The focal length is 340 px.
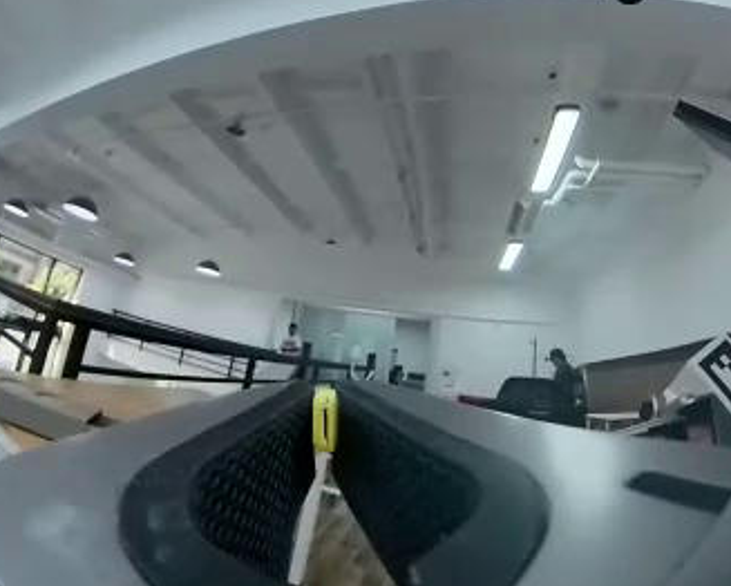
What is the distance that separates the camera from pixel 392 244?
6.67m

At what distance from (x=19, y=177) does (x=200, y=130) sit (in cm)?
467.9

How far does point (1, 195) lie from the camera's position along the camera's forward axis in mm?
4159

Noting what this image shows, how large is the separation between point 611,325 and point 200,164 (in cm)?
672.9

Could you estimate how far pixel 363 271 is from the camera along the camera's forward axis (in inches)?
259.94

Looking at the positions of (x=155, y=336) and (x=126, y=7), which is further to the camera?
(x=126, y=7)

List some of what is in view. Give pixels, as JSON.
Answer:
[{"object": "knife", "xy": [325, 421]}]

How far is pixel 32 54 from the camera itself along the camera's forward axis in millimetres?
2205

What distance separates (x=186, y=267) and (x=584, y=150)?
748.0 centimetres

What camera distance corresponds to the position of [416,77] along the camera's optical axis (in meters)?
2.64

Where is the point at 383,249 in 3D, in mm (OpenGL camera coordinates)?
(361, 846, -6641)

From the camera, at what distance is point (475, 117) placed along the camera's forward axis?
9.992 feet

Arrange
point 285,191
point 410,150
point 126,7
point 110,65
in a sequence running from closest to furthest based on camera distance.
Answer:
1. point 110,65
2. point 126,7
3. point 410,150
4. point 285,191

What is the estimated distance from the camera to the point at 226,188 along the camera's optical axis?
5491mm

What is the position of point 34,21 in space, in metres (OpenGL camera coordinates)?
(-3.622, 2.828, -1.836)

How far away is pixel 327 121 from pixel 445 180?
5.643 ft

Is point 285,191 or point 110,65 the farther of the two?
point 285,191

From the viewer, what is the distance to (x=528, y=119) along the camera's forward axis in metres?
2.94
